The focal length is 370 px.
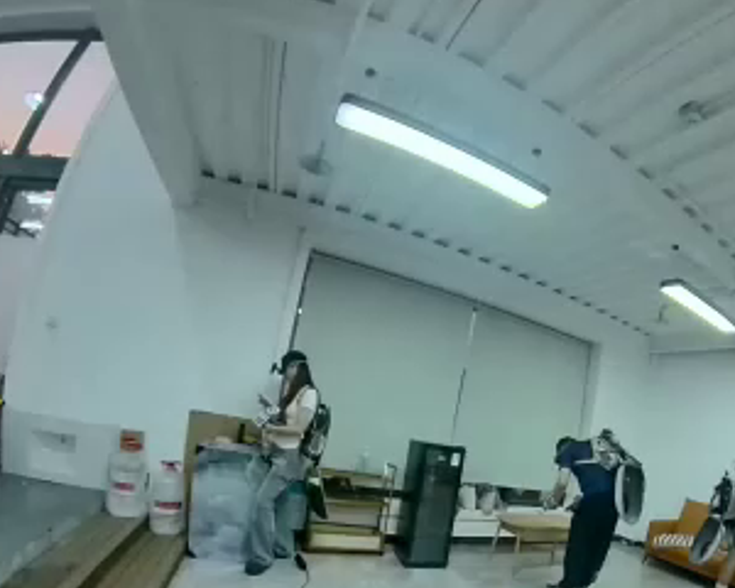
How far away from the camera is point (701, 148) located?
155.7 cm

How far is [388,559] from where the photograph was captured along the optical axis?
2505 millimetres

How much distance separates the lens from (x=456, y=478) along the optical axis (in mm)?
2636

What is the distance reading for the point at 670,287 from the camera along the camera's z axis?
223.8 cm

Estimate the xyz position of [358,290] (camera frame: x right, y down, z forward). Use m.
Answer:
(-0.082, -0.037, 3.649)

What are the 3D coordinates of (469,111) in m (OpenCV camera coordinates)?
(0.510, -1.039, 2.060)

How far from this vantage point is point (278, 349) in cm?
321.8

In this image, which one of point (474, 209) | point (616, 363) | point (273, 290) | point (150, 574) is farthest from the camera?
point (616, 363)

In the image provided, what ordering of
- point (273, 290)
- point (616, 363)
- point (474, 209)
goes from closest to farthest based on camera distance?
point (474, 209) → point (273, 290) → point (616, 363)

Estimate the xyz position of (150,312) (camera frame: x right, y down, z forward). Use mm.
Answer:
(-1787, 62, 3068)

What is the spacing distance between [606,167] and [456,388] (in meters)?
2.43

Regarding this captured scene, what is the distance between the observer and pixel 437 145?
1.89m

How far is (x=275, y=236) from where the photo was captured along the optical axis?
3483 mm

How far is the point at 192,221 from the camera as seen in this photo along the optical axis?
10.981 ft

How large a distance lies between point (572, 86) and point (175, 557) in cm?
345.6

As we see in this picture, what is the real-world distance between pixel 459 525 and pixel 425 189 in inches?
120.52

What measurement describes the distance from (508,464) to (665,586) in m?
2.07

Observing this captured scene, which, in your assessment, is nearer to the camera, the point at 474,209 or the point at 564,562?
the point at 564,562

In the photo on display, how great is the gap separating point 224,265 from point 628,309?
4173 millimetres

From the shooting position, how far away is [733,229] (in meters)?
1.88

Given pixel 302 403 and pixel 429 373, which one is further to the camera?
pixel 429 373

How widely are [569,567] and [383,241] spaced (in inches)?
127.27

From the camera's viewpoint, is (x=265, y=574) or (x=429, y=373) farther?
(x=429, y=373)
